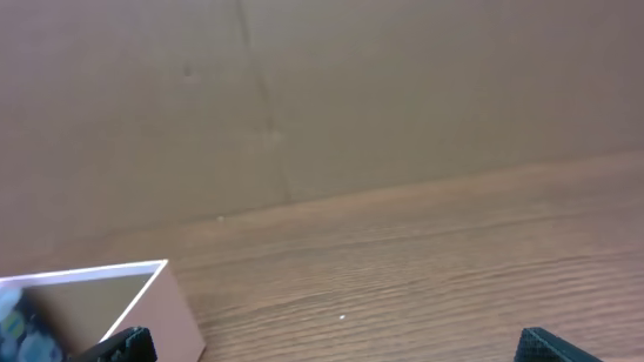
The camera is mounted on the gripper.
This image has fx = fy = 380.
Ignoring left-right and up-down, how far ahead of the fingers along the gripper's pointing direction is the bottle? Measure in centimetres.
16 cm

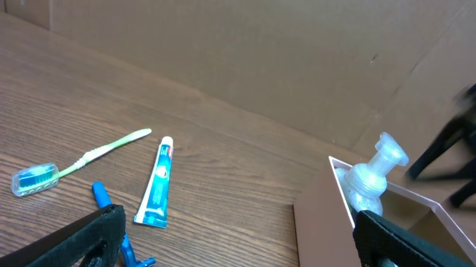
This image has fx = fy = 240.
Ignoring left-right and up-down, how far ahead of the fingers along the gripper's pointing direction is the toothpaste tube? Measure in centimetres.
12 cm

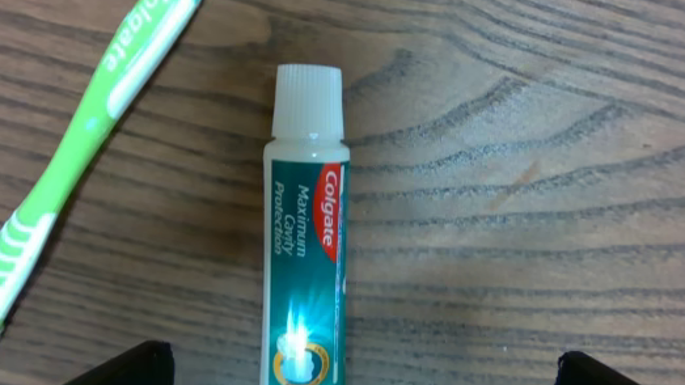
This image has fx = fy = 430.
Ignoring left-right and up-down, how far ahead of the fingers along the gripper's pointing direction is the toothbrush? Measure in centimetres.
5 cm

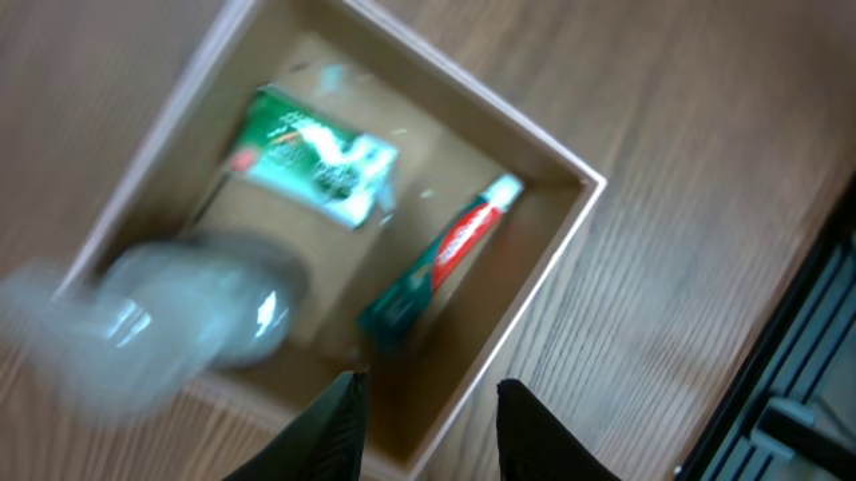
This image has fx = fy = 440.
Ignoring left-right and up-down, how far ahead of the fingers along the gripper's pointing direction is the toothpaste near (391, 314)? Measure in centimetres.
18 cm

